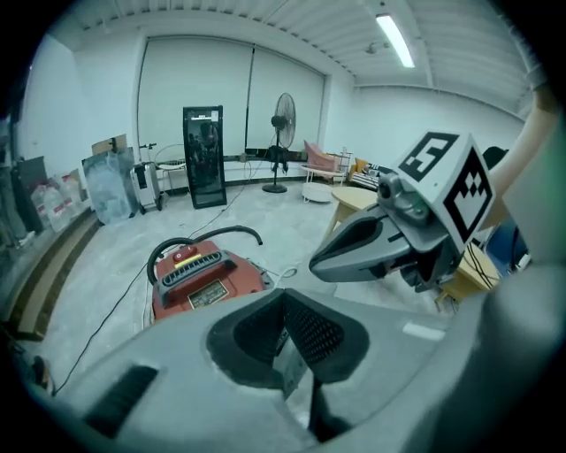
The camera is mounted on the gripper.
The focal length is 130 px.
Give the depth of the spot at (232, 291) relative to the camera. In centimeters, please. 19.7 cm
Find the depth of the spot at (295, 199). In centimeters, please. 190.6 cm
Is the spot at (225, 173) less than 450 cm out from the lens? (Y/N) Y
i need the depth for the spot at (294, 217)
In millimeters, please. 1428 mm
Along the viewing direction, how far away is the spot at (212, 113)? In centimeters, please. 98.8 cm
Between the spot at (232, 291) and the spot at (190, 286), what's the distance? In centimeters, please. 7.8 cm
